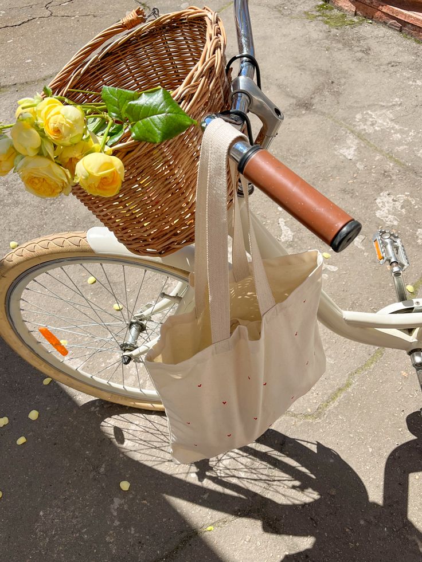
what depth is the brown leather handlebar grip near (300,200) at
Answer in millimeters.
roughly 882 millimeters
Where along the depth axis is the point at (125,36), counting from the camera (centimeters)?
roughly 115.0 centimeters
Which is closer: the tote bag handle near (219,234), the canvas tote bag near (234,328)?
the tote bag handle
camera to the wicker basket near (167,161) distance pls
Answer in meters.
roughly 1.005 meters
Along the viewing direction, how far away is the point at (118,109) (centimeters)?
roughly 96.2 centimeters
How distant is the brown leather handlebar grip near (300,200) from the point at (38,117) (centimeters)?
roughly 30.8 centimeters
